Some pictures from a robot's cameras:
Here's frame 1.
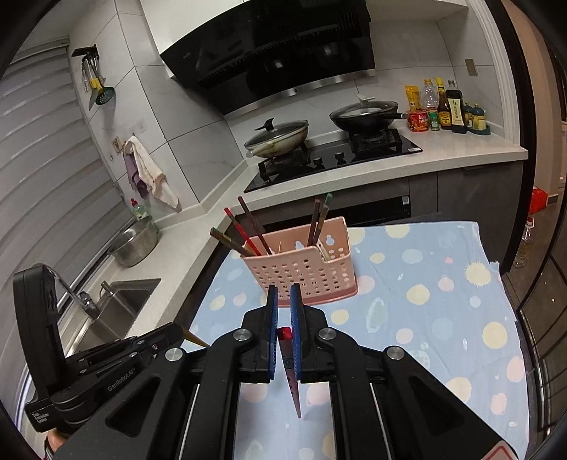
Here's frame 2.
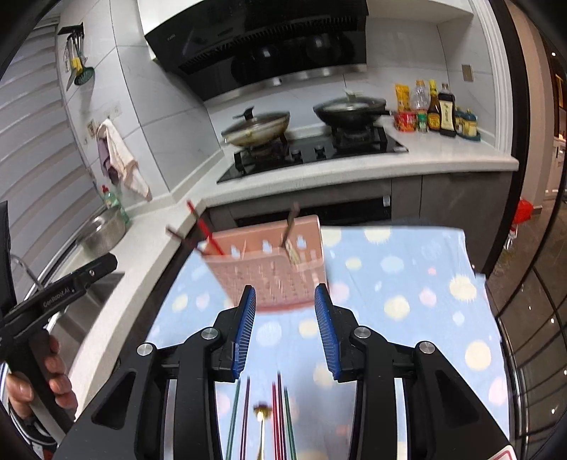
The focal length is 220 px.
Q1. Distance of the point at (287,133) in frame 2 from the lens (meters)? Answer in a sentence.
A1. That's 1.122 m.

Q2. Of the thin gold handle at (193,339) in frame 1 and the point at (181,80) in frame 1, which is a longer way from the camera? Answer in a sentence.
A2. My answer is the point at (181,80) in frame 1.

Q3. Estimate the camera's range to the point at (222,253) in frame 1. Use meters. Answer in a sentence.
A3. It's about 0.739 m away.

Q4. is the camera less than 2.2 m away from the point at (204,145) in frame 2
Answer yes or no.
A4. Yes.

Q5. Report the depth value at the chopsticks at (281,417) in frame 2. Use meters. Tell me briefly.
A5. Close to 0.232 m.

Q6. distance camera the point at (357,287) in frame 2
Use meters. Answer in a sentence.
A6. It's about 0.383 m away.

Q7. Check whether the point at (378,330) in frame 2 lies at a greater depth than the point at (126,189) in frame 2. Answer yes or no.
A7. No.

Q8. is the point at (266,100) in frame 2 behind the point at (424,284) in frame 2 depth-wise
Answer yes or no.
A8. Yes.

